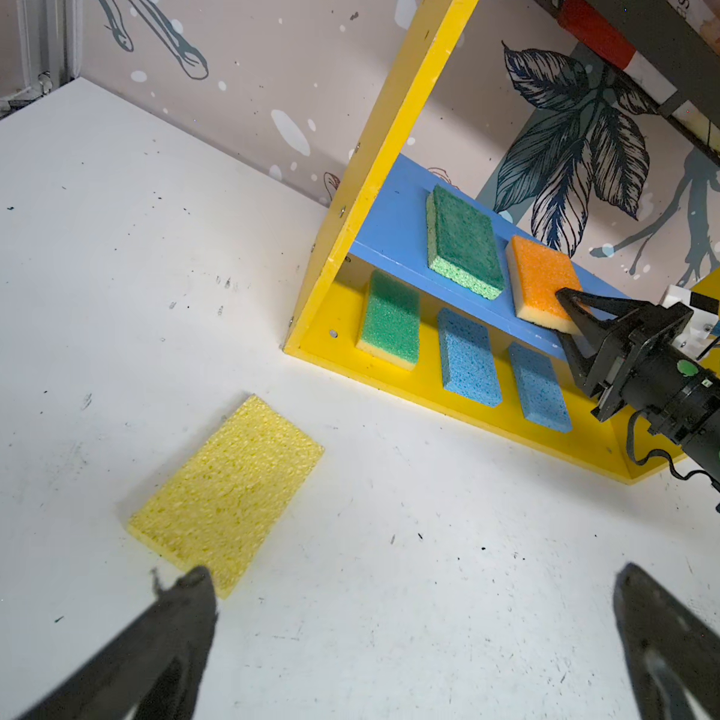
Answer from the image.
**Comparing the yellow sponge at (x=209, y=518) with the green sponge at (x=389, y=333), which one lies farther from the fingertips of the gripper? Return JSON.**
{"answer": "green sponge"}

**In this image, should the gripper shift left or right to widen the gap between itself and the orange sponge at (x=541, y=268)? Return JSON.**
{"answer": "left"}

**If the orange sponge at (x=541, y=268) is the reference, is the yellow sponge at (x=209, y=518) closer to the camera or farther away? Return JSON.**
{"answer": "closer"}

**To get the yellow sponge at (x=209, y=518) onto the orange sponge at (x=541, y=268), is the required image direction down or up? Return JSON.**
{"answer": "up"}

